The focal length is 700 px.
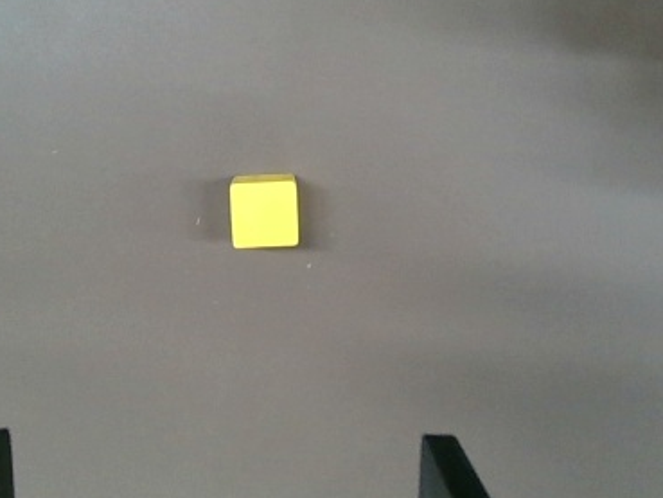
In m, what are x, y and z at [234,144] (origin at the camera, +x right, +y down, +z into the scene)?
(-0.079, -0.085, 0.557)

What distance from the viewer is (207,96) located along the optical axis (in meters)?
0.547

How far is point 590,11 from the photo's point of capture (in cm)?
54.5

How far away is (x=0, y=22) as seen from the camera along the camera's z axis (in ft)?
1.727

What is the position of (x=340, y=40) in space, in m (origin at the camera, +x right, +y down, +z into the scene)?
(0.007, -0.165, 0.542)

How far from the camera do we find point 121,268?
57.5 cm

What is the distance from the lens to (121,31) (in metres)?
0.532

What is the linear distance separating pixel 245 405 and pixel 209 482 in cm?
8.0

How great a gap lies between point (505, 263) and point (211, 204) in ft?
0.809

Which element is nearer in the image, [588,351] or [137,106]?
[137,106]

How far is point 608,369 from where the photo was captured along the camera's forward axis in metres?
0.610

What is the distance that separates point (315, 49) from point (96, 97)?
0.596 feet

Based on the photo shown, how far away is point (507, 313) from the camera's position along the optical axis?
596 millimetres

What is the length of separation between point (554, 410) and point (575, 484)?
7.1cm

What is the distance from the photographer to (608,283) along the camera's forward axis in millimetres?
594

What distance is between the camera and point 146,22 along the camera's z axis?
0.532m

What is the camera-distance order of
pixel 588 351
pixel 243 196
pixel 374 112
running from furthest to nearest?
pixel 588 351
pixel 374 112
pixel 243 196

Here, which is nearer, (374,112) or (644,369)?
(374,112)

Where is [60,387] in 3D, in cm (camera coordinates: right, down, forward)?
(-23.7, 12.1, 59.6)

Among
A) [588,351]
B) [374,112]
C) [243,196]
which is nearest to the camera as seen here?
[243,196]

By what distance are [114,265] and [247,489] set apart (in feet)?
0.756

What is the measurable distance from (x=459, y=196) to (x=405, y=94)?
0.094m

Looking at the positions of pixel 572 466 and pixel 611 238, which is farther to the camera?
pixel 572 466
